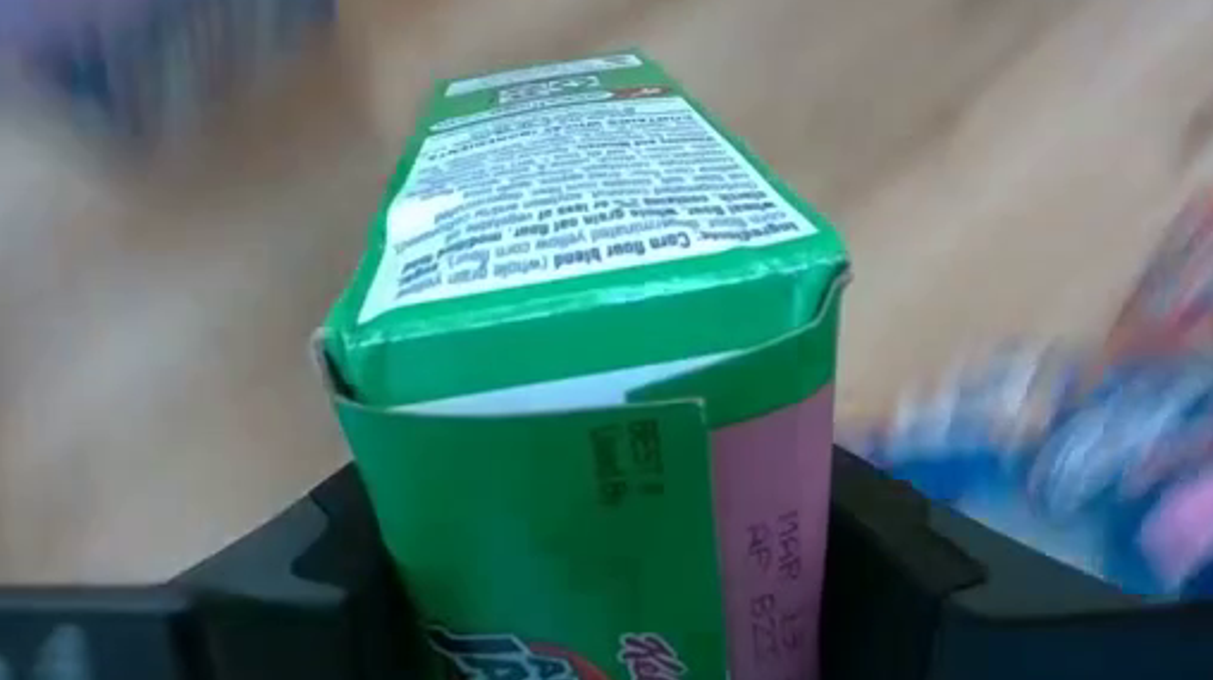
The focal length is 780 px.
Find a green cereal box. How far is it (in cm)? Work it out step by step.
Pixel: (579, 347)
Endpoints: (333, 391), (832, 391)
Size in the image = 832 - 333 = 499 px
True size ~ 3.9 cm
Distance from the camera = focal length * true size / size in the image = 780 * 3.9 / 499 = 6.1 cm
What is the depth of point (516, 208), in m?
0.07
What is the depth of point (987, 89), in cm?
30.3
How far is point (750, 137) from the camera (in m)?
0.28
